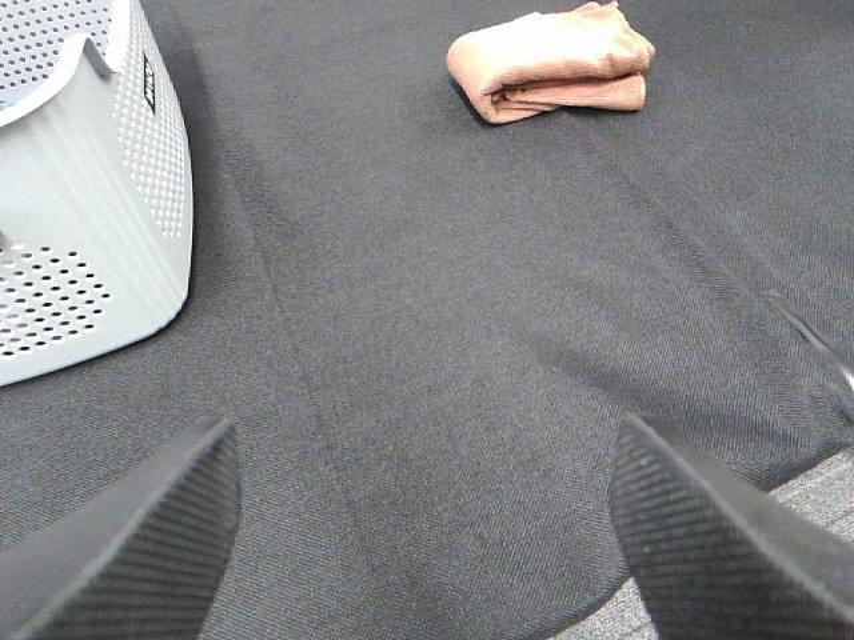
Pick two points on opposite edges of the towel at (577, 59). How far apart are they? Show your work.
Actual size ~ 16.9 cm
Endpoints: (452, 71), (654, 52)
Size in the image = sqrt((654 - 452)**2 + (71 - 52)**2) = 203 px
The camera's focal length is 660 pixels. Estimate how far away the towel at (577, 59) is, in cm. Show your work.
Depth = focal length * actual size / size in the image = 660 * 16.9 / 203 = 54.9 cm
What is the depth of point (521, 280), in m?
0.459
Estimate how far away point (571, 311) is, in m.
0.440
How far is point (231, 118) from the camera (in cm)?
61.0
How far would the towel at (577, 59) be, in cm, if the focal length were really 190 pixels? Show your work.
Depth = focal length * actual size / size in the image = 190 * 16.9 / 203 = 15.8 cm
